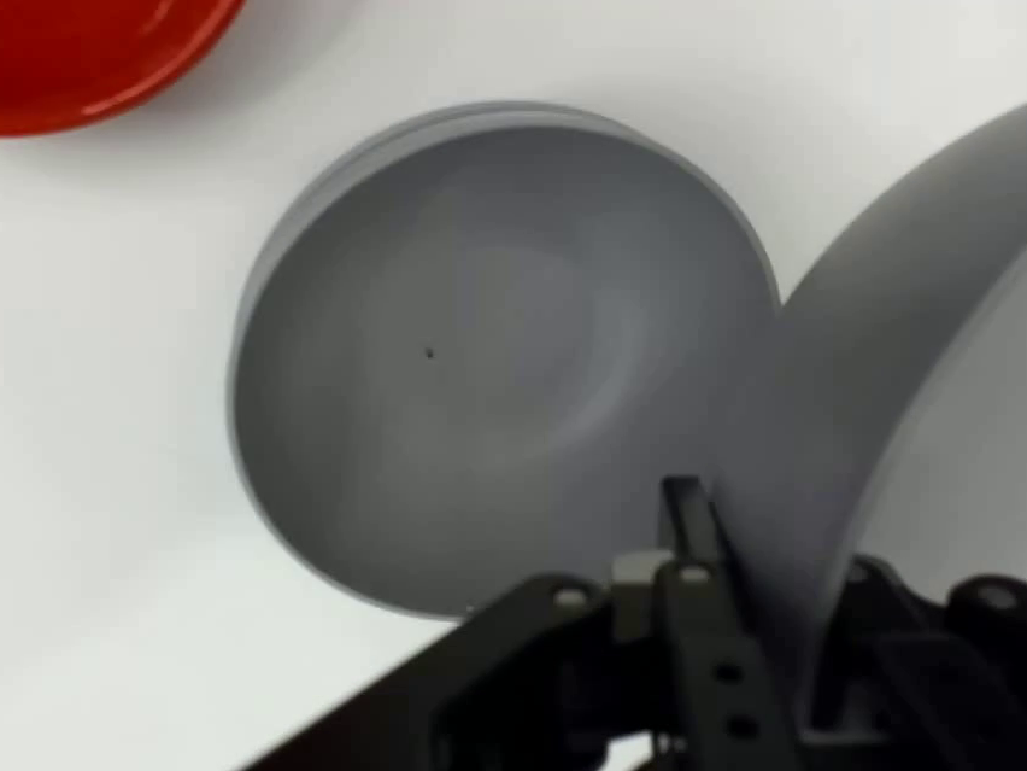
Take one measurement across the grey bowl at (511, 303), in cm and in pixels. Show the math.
Physical size ≈ 16.8 cm
Edges: (383, 602), (590, 116)
Apparent size = √((590 - 383)² + (602 - 116)²) = 528 px
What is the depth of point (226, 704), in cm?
39.3
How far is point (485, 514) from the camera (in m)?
0.34
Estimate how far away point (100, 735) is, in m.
0.39
